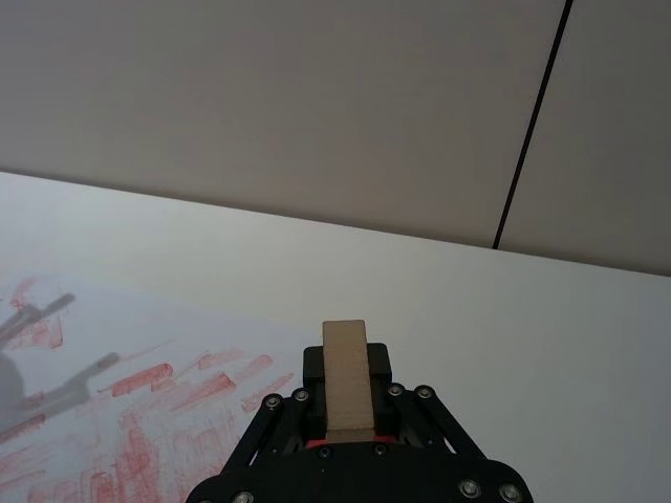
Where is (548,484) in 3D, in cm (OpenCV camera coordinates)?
(12.8, 13.9, 24.3)

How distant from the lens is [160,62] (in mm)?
373

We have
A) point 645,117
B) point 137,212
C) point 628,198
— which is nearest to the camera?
point 645,117

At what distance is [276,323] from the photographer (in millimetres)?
340

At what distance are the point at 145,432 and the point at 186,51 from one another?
12.10 inches

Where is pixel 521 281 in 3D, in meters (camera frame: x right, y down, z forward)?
(0.160, 0.025, 0.351)

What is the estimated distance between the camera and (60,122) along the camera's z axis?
0.47 meters

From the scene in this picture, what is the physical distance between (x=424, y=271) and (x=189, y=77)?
0.28m

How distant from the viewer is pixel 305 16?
11.96 inches

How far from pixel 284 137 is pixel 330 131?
1.91 inches

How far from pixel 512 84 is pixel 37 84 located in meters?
0.47

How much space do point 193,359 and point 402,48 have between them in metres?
0.28

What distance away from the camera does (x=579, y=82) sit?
27.4 centimetres

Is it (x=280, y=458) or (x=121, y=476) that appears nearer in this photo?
(x=280, y=458)

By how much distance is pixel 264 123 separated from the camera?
381 mm

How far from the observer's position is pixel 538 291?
343 mm

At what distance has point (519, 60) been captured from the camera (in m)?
0.28

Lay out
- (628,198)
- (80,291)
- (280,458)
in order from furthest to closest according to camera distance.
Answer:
1. (80,291)
2. (628,198)
3. (280,458)

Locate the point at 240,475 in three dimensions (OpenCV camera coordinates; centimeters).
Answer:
(-2.4, 5.7, 10.4)

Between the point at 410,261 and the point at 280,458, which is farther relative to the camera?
the point at 410,261

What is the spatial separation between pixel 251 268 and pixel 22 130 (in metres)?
0.36

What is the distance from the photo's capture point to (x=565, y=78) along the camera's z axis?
0.902ft

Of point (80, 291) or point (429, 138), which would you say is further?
point (80, 291)
